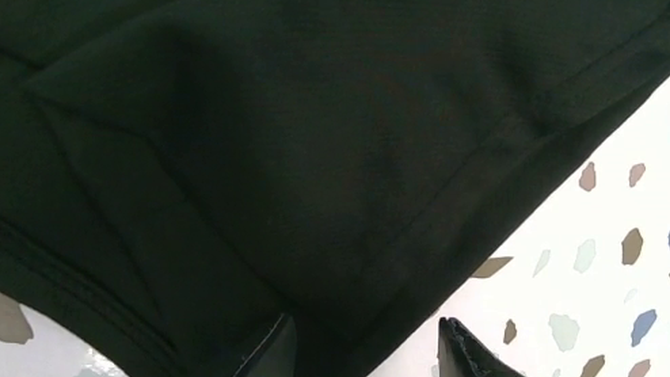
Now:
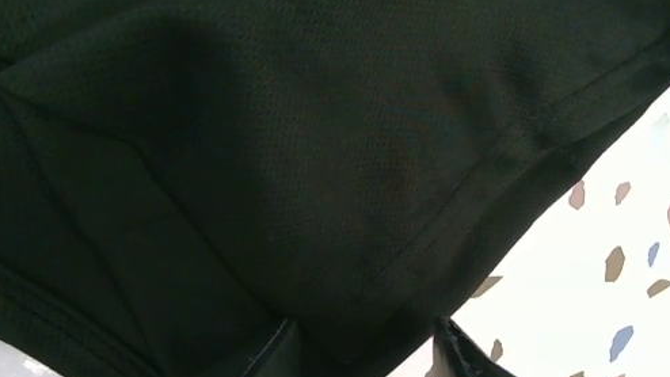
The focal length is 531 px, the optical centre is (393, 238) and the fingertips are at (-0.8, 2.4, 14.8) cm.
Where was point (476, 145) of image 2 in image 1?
[472, 134]
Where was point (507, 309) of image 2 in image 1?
[519, 290]
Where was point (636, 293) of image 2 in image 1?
[657, 277]
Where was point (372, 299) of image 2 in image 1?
[372, 281]
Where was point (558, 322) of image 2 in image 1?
[573, 304]
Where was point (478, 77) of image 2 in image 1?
[471, 69]
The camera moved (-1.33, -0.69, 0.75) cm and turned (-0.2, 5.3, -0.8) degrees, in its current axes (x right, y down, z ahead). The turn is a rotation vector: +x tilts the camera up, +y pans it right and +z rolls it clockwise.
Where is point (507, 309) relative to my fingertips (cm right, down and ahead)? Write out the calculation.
Match in image 1: (519, 290)
Lens distortion: small
Corrected for the turn = (519, 290) rotated by (0.2, -5.3, 0.8) degrees = (467, 289)
Shift in x = 467 - 507 = -40 px
Pixels from centre = 467 - 393 = 74 px
Depth = (focal length × move right - pixels from centre × move ahead) / shift = (531 × (-1.33) - 74 × 0.75) / (-40) = (-706.23 - 55.5) / (-40) = -761.73 / (-40) = 19.0 cm
Right of the camera = (x - centre x) × depth / focal length = (507 - 393) × 19.0 / 531 = 4.1 cm
Down from the camera = (y - centre y) × depth / focal length = (309 - 238) × 19.0 / 531 = 2.5 cm
From the fingertips = (right, down, depth) - fingertips = (4.1, 2.5, 19.0) - (-0.8, 2.4, 14.8) = (4.9, 0.1, 4.2) cm
Between the fingers? no
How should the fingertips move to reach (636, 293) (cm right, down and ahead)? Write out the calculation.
Match in image 1: (657, 277)
Lens distortion: small
Corrected for the turn = (657, 277) rotated by (0.2, -5.3, 0.8) degrees = (598, 277)
Shift in x = 598 - 636 = -38 px
Pixels from centre = 598 - 393 = 205 px
Depth = (focal length × move right - pixels from centre × move ahead) / shift = (531 × (-1.33) - 205 × 0.75) / (-38) = (-706.23 - 153.75) / (-38) = -859.98 / (-38) = 22.6 cm
Right of the camera = (x - centre x) × depth / focal length = (636 - 393) × 22.6 / 531 = 10.3 cm
Down from the camera = (y - centre y) × depth / focal length = (293 - 238) × 22.6 / 531 = 2.3 cm
From the fingertips = (right, down, depth) - fingertips = (10.3, 2.3, 22.6) - (-0.8, 2.4, 14.8) = (11.1, -0.1, 7.8) cm
Between the fingers? no
